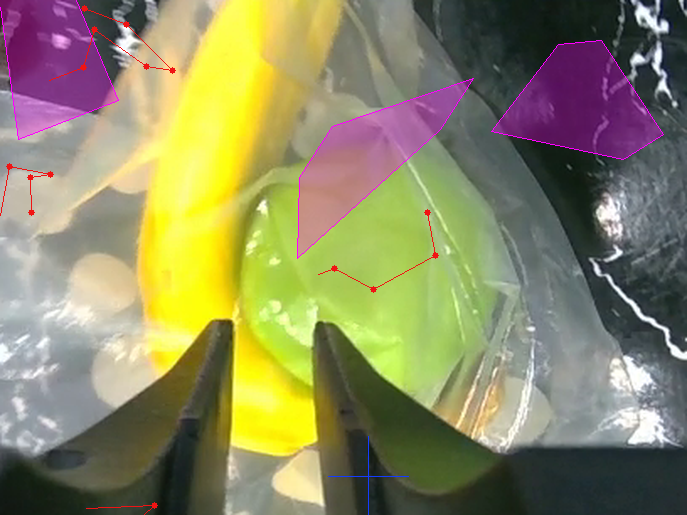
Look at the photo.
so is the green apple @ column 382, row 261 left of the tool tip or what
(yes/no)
No

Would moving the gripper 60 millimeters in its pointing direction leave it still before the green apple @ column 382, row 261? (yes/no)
No

